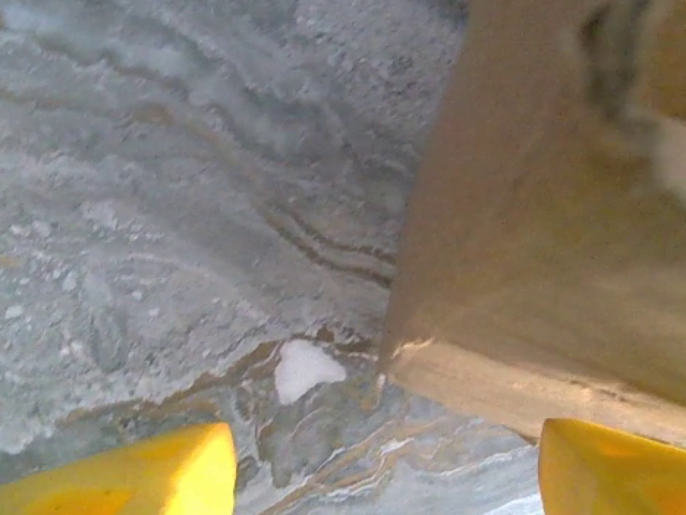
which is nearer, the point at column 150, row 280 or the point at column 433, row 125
point at column 150, row 280
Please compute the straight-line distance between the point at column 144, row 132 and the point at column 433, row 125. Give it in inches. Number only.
3.7
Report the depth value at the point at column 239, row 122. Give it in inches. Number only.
7.2
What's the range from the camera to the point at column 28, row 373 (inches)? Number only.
6.4
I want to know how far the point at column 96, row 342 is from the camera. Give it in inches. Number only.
6.5
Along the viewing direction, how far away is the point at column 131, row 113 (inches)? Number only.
6.9
